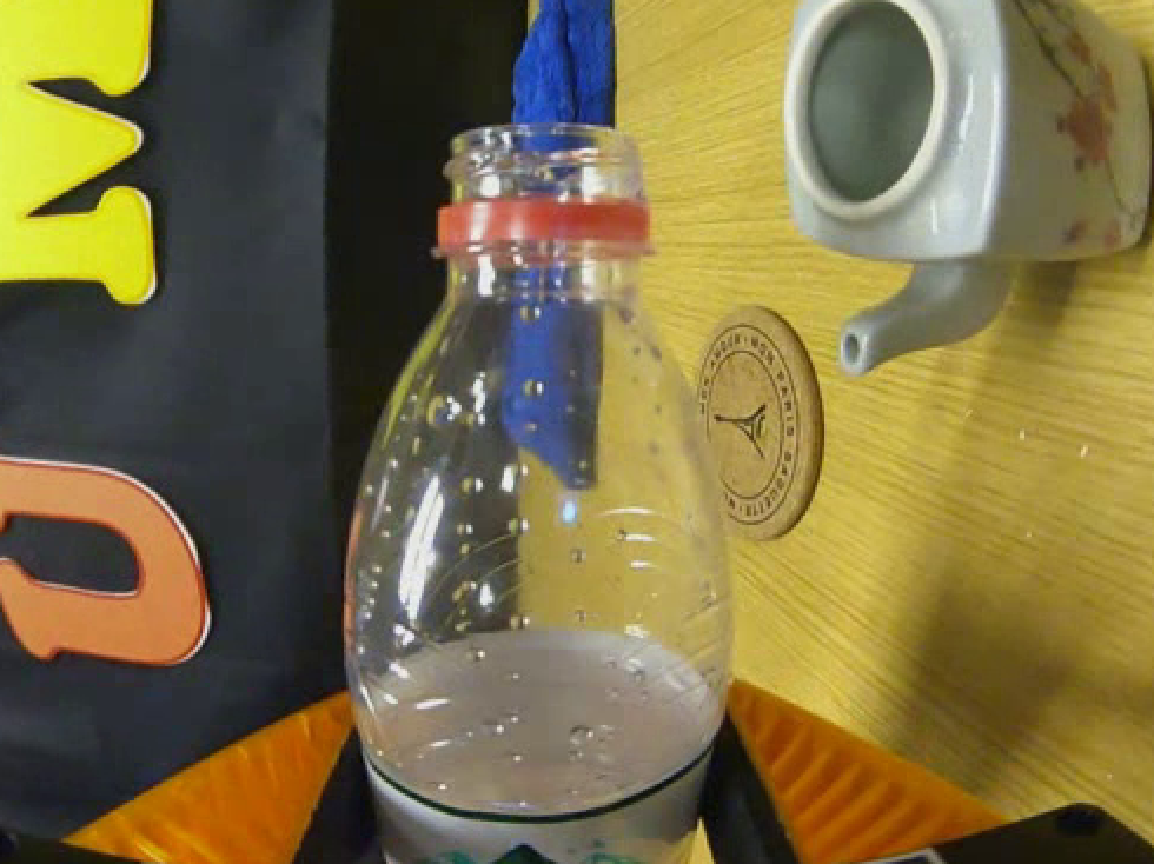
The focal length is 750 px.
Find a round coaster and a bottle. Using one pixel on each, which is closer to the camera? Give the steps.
Round coaster: at (752, 375), depth ~ 28.7 cm
Bottle: at (533, 523), depth ~ 9.2 cm
Comparison: 9.2 < 28.7
Closer to the camera: bottle
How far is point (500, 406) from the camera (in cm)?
9.4
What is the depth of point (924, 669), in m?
0.183
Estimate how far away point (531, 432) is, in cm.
9.3
